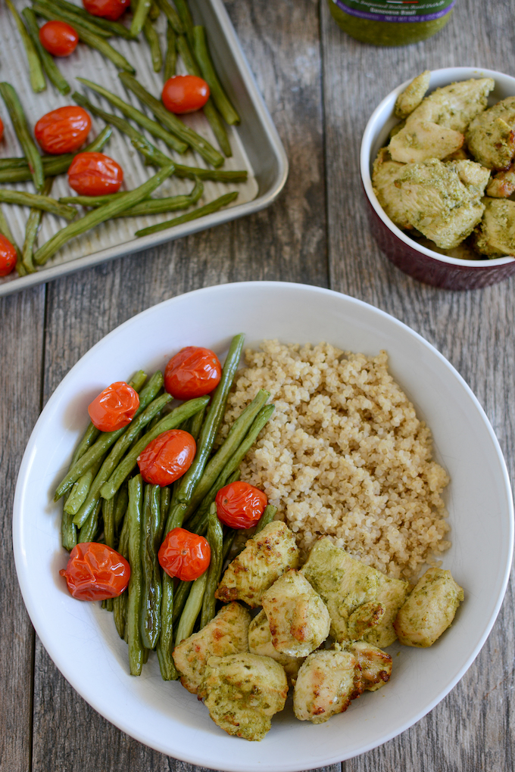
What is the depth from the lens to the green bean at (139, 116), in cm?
74.2
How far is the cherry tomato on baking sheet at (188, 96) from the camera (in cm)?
73.7
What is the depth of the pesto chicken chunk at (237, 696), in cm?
61.8
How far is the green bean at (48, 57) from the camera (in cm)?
74.9
